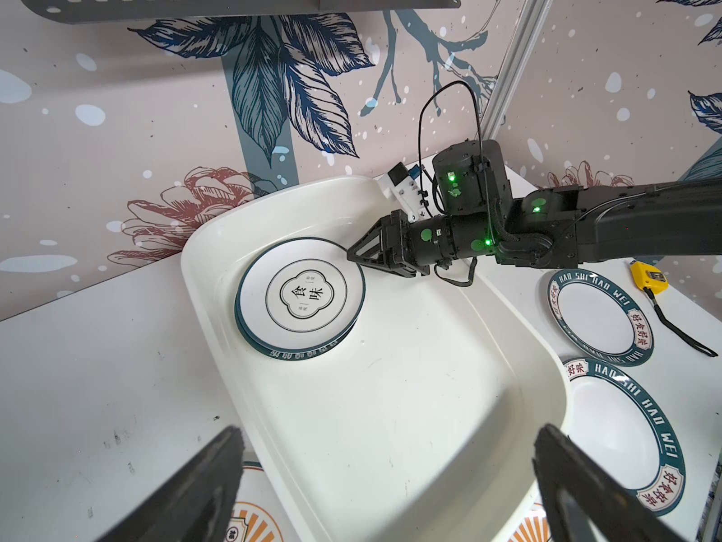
<question>Estimate the true distance between point 252,292 and point 613,222. Use millimeters.</question>
<answer>434mm</answer>
<question>How much farther than point 613,222 is point 703,311 from the camera? Use millimeters.</question>
<answer>282mm</answer>
<question>How far is point 298,167 from point 201,399? Use millimeters.</question>
<answer>376mm</answer>
<question>Looking at this photo, what's the depth of point 488,399? Use millimeters.</question>
<answer>404mm</answer>
<question>What's the distance to point 201,399 from the camera position? Use millimeters.</question>
<answer>387mm</answer>
<question>From this vantage point, how far off is point 298,167? Use millimeters.</question>
<answer>567mm</answer>
<question>At what distance from the camera does point 60,75 appear? Use millimeters.</question>
<answer>330mm</answer>
